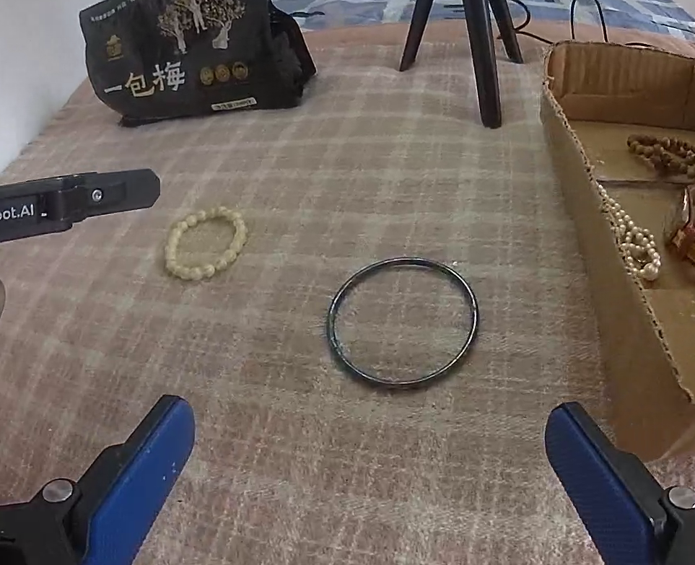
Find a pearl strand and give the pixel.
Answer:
(634,241)

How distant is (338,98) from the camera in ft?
1.20

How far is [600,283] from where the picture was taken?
165 mm

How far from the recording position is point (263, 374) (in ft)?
0.65

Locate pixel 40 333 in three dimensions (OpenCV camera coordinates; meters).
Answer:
(-0.207, 0.035, 0.246)

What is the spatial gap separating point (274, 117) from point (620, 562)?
0.38m

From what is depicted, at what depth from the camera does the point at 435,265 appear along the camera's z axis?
21.9cm

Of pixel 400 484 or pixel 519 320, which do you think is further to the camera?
pixel 519 320

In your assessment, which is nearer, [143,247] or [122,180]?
[122,180]

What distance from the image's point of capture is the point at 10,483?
0.585 ft

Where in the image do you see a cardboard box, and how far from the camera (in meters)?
(594,212), 0.156 meters

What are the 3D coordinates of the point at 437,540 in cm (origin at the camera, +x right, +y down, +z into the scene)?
(3.1, 9.3, 13.8)

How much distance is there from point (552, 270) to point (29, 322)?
1.090ft

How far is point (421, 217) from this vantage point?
0.25 meters

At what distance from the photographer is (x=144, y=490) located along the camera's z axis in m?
0.08

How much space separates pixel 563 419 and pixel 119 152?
1.429 ft

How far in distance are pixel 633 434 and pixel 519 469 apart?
0.147ft

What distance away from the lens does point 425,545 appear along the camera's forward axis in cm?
13.8

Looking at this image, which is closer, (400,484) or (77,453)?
(400,484)
